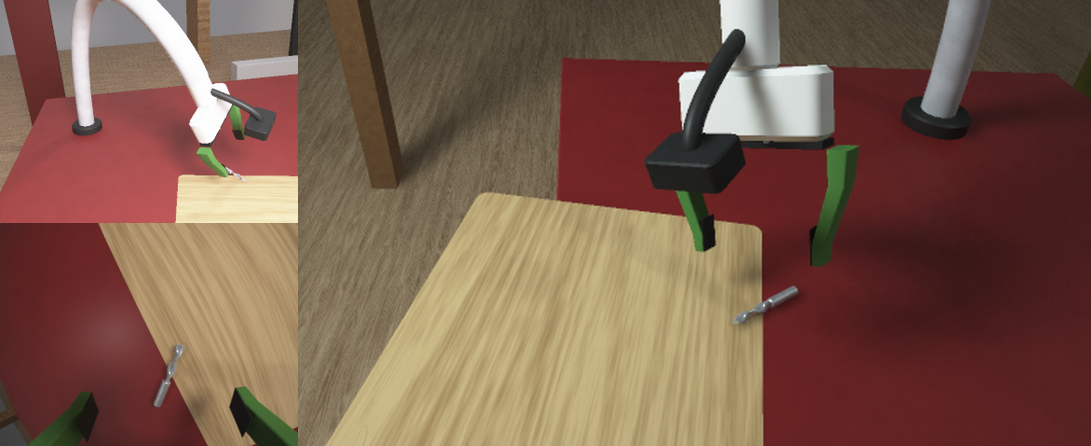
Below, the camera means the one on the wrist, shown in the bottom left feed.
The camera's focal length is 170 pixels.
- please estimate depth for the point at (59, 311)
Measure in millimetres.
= 221
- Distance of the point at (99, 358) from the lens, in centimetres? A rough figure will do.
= 20
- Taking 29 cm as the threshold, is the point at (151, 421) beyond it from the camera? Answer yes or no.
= no
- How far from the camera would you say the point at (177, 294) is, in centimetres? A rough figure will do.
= 15
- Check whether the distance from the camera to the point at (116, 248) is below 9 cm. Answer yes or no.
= no
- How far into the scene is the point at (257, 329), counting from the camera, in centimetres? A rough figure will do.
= 12
